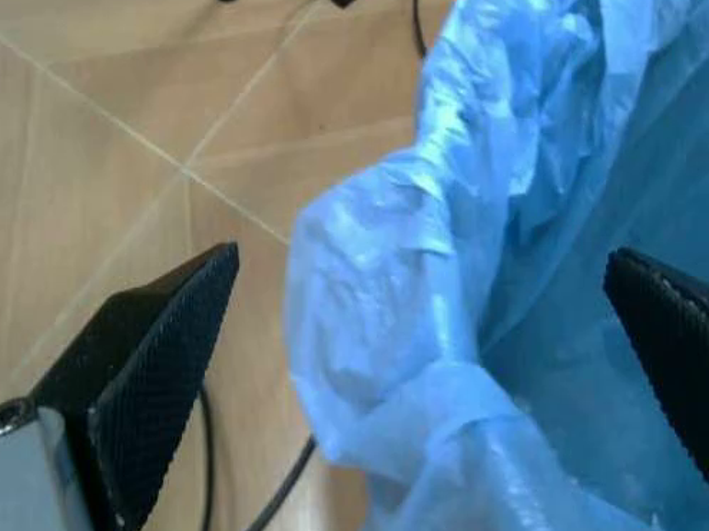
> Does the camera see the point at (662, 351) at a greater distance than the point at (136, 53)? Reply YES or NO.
NO
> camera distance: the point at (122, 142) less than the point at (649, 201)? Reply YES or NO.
NO
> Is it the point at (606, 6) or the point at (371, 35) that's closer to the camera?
the point at (606, 6)
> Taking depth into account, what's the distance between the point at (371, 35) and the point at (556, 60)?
38.5 centimeters
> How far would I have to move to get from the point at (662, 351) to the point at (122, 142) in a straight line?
47.9 centimeters
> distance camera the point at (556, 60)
17.4 centimeters
